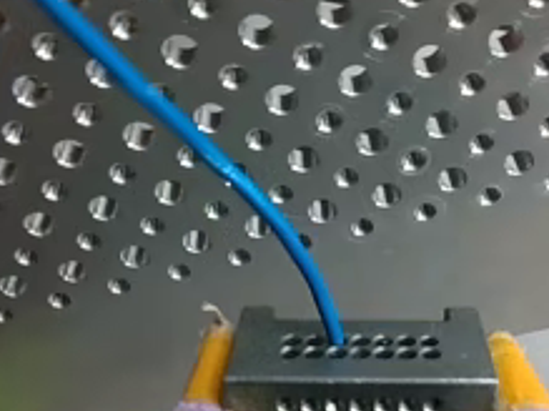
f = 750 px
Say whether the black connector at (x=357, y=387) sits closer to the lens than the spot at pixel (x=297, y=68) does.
yes
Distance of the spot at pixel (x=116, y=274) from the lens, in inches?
9.6in
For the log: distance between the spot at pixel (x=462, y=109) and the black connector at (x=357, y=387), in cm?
11.7cm
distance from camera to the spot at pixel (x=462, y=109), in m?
0.205m
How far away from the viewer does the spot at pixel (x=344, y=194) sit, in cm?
22.3cm
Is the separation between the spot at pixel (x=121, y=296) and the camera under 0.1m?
no
